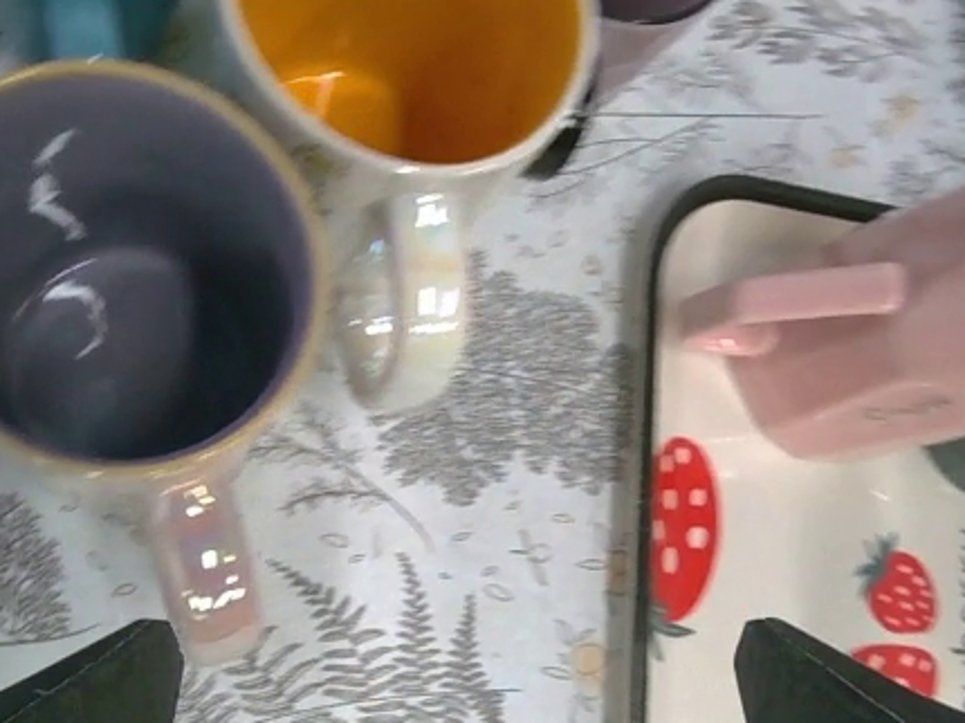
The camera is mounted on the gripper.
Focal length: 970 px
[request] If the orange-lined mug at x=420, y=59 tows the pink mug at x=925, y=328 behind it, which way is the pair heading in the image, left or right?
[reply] Left
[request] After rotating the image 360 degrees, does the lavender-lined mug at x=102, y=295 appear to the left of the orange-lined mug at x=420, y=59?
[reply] Yes
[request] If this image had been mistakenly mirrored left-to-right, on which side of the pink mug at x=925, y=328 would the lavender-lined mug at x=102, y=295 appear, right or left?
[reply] Right
